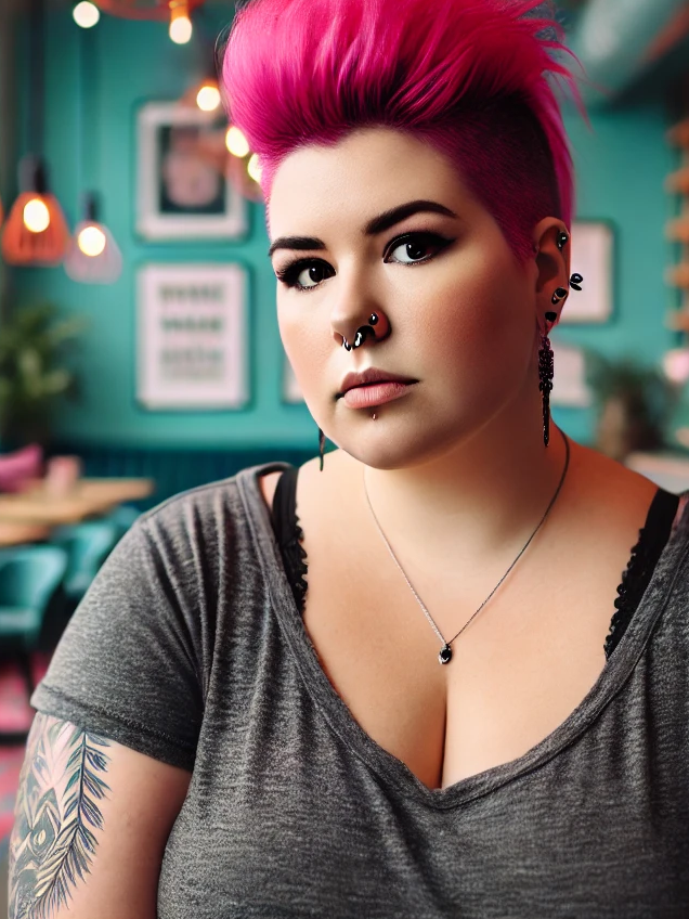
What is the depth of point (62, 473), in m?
5.930
